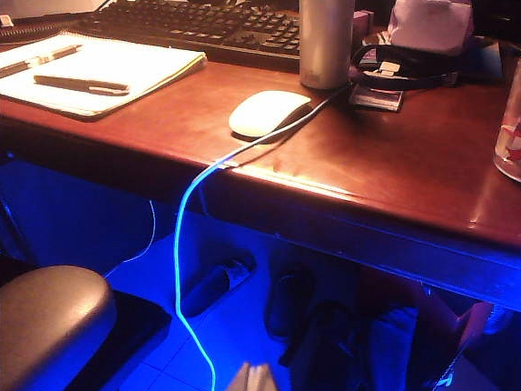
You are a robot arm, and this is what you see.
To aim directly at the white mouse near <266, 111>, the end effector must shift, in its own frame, down.
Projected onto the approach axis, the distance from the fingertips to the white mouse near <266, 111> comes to 38 cm.
